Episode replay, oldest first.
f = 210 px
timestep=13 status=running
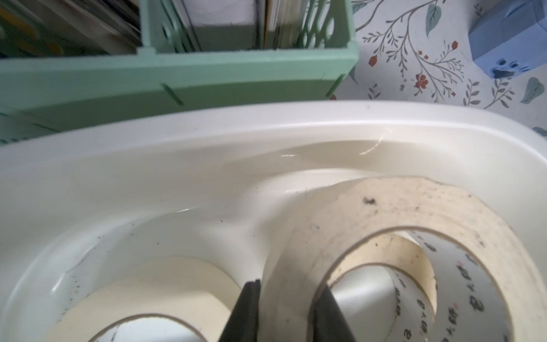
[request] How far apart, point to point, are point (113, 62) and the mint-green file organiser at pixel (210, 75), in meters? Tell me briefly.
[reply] They're about 0.033 m apart.
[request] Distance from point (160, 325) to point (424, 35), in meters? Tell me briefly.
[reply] Around 0.309 m.
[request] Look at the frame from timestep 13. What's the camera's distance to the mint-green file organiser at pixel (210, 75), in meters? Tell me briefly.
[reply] It's 0.089 m away.
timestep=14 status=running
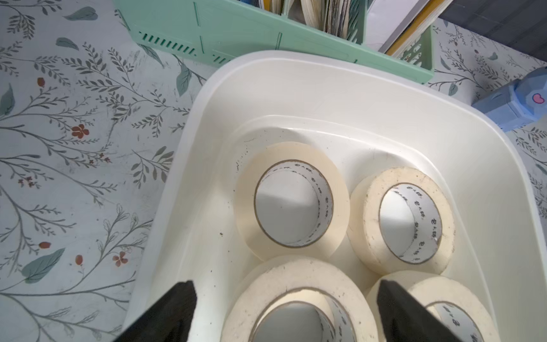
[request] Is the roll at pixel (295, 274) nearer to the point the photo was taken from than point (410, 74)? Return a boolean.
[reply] true
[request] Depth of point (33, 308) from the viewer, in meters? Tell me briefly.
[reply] It's 0.191 m away.
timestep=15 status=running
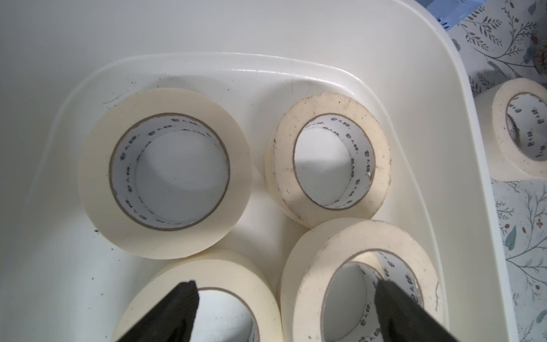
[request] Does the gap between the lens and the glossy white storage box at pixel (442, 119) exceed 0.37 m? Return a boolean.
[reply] false
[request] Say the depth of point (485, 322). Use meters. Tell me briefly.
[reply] Maybe 0.162 m.
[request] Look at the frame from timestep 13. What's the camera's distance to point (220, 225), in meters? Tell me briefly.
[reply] Close to 0.160 m.
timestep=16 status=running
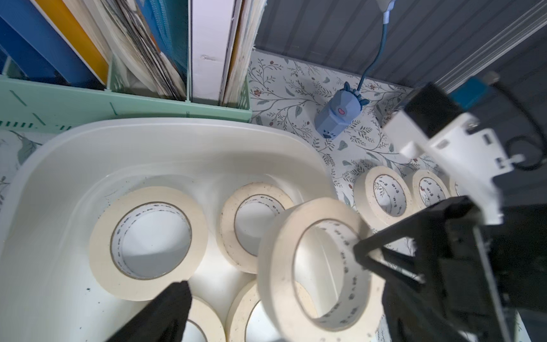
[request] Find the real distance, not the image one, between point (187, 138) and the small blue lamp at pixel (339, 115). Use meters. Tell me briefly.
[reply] About 0.268 m apart.
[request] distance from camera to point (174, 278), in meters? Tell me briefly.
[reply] Roughly 0.246 m from the viewpoint.
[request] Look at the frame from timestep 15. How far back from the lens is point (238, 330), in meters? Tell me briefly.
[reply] Roughly 0.192 m from the viewpoint.
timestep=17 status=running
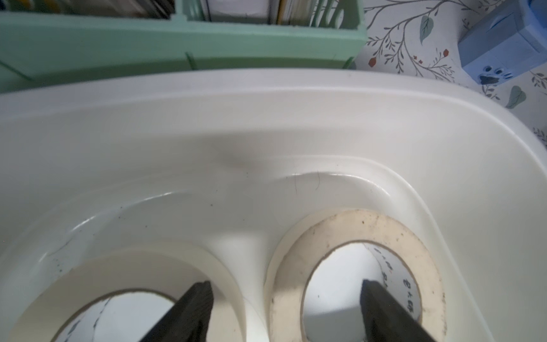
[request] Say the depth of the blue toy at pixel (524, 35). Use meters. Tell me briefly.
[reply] 0.163 m from the camera.
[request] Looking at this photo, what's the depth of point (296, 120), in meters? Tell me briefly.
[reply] Approximately 0.108 m.
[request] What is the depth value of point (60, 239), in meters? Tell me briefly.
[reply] The camera is 0.148 m from point (60, 239).
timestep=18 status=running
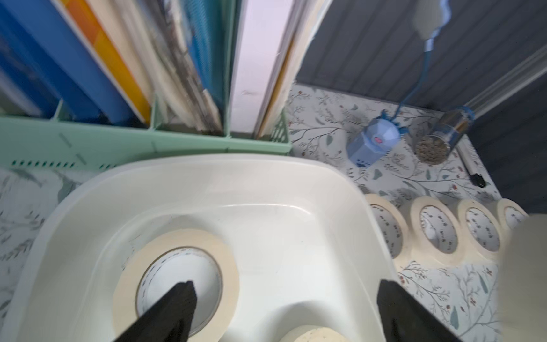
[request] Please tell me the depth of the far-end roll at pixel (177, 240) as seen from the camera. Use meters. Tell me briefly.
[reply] 0.244 m, roughly.
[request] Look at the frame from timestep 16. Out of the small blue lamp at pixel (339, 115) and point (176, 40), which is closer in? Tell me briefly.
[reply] Point (176, 40) is closer.
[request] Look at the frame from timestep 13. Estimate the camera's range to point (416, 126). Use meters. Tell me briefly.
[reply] 0.085 m from the camera.
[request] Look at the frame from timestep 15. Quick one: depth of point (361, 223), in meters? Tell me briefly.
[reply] 0.148 m from the camera.
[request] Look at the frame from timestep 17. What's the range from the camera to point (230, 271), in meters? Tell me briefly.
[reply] 0.157 m.
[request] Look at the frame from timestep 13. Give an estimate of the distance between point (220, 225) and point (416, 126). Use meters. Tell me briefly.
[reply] Approximately 0.135 m.
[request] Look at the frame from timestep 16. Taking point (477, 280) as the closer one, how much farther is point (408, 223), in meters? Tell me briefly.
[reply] Point (408, 223) is farther by 0.036 m.
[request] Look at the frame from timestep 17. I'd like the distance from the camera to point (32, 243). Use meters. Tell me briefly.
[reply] 0.146 m or so.
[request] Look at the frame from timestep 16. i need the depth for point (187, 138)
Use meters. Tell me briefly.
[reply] It's about 0.279 m away.
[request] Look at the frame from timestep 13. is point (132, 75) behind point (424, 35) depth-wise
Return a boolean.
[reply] false
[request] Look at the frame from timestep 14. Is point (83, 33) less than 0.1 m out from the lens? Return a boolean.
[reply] false
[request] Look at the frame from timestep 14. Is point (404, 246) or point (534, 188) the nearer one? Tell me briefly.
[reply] Point (404, 246), by the look of it.
